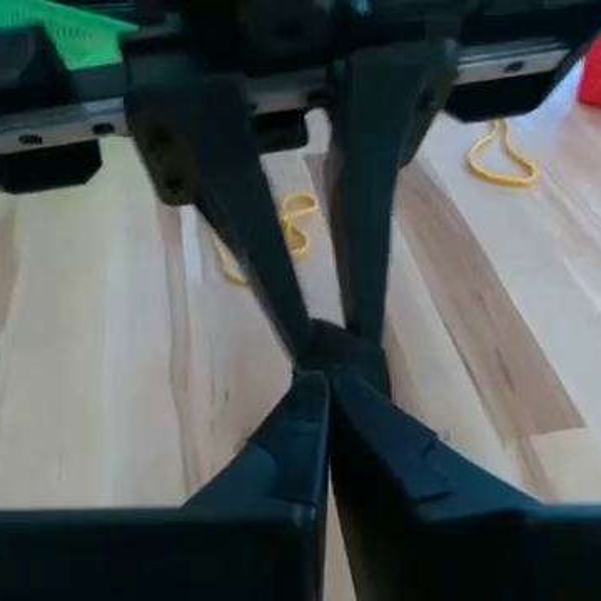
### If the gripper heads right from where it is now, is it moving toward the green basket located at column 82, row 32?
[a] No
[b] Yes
[a]

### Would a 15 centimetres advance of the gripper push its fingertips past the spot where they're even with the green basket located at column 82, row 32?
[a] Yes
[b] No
[b]

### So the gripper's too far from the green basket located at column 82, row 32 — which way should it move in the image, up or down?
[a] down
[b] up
[b]

